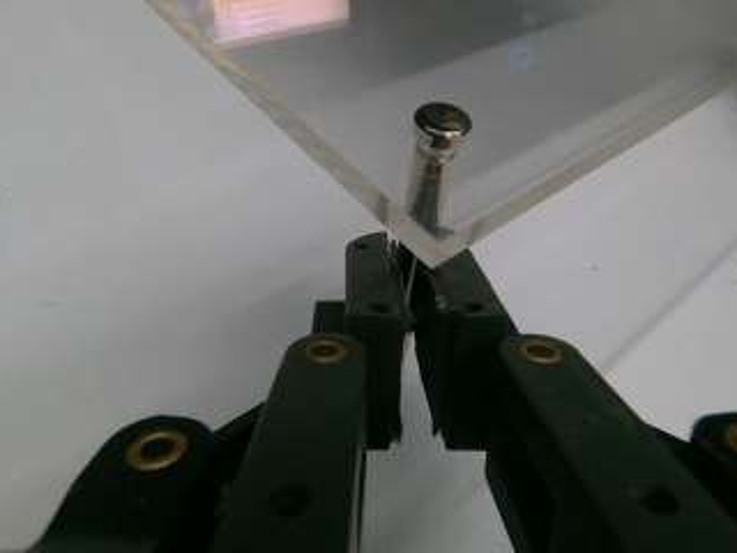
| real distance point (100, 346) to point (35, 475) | 1 inch |
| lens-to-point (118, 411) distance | 4 inches |
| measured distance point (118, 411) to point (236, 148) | 3 inches |
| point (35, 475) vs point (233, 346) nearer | point (35, 475) |
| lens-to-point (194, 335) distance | 5 inches |
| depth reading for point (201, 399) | 4 inches |
